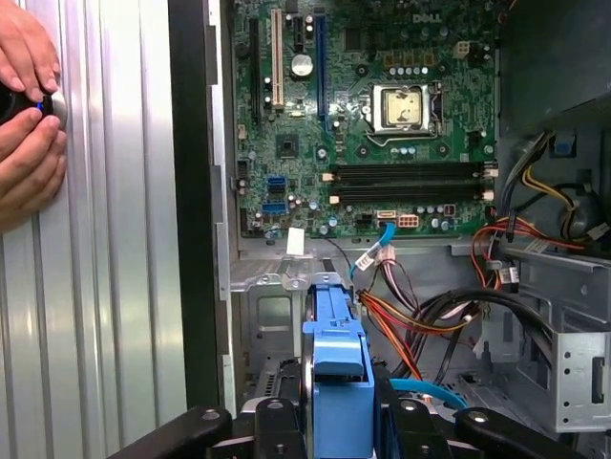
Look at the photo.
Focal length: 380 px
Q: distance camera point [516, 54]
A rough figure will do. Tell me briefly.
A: Close to 335 millimetres.
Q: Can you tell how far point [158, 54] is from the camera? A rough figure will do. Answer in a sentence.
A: The camera is 371 millimetres from point [158, 54].
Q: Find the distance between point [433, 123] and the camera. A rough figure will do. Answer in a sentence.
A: It's about 355 millimetres away.
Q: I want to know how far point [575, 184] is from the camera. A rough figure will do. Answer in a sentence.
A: Its depth is about 363 millimetres.
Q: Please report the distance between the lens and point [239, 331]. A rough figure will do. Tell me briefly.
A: Looks like 376 millimetres.
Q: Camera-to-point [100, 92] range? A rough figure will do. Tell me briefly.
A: Looks like 374 millimetres.
